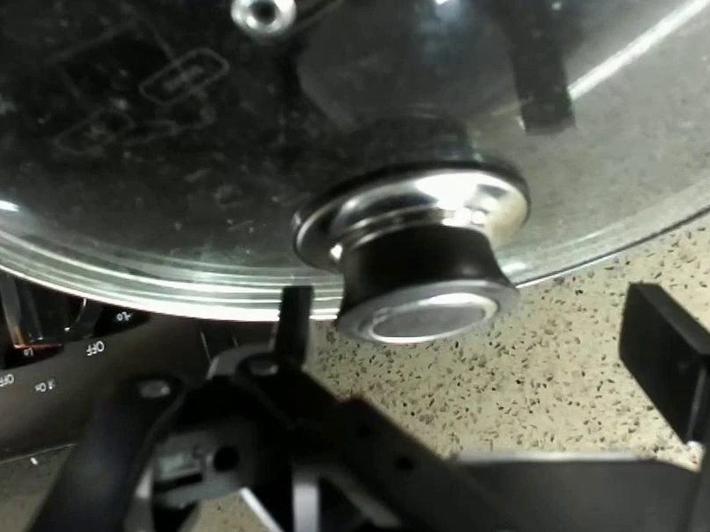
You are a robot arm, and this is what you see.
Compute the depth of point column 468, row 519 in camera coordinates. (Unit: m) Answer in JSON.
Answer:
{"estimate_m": 0.074}
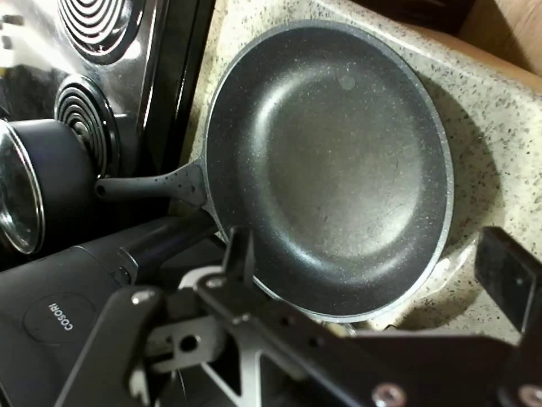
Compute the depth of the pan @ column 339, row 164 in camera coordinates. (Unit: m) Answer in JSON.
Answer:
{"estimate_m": 0.410}
